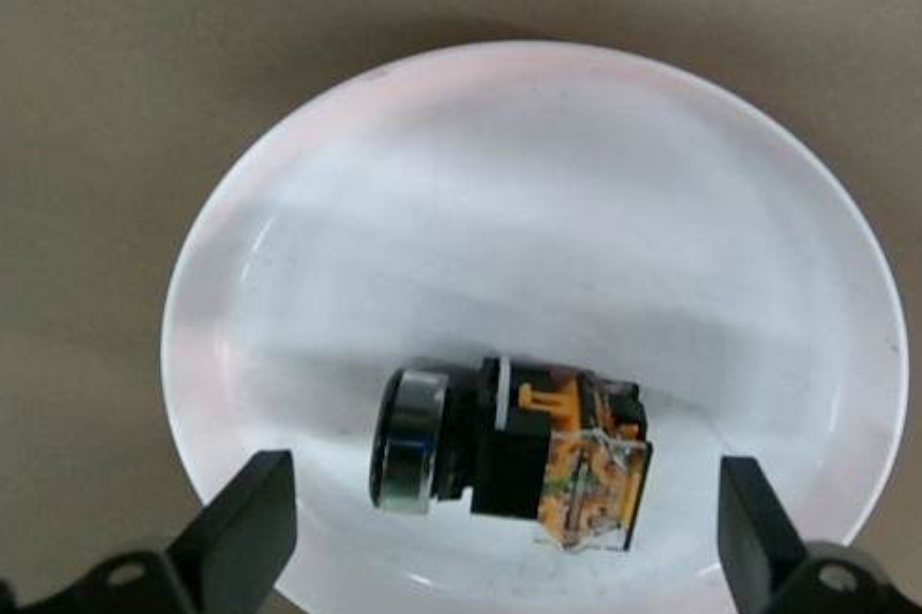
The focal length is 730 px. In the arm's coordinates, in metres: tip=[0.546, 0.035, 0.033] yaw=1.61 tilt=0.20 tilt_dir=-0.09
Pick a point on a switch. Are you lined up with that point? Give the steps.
Switch: at (516, 452)
Spot straight below the gripper: (515, 451)
Gap right in the picture ~ 0.000 m
Gap up in the picture ~ 0.000 m
Picture right, in the arm's axes = (cos(yaw), sin(yaw)) = (cos(1.61), sin(1.61)) = (-0.039, 0.999)
Picture up, in the arm's axes = (-sin(yaw), cos(yaw)) = (-0.999, -0.039)
Move = gap right * picture right + gap up * picture up = 0.000 * (-0.039, 0.999) + 0.000 * (-0.999, -0.039) = (0.000, 0.000) m
New position = tip + move = (0.546, 0.035) + (0.000, 0.000) = (0.546, 0.035) m
Length of the move = sqrt(0.000**2 + 0.000**2) = 0.000 m
Lined up (within 0.02 m)? 0.000 < 0.02, so yes
